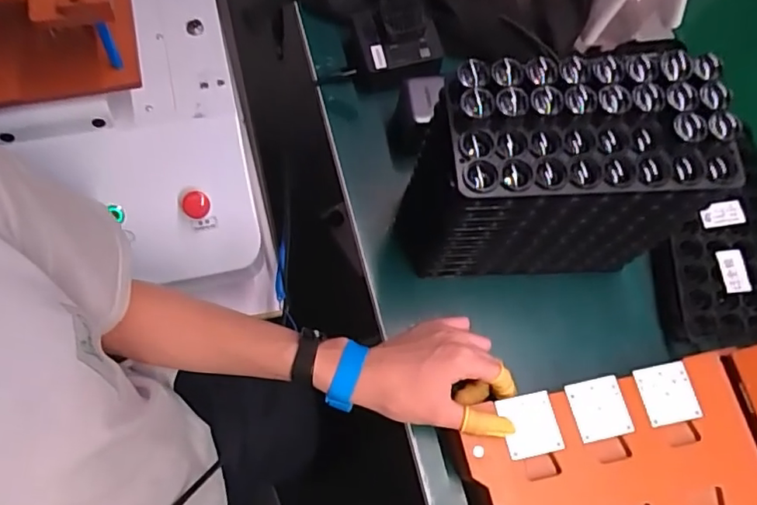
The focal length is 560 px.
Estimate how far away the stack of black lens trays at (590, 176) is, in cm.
46.0
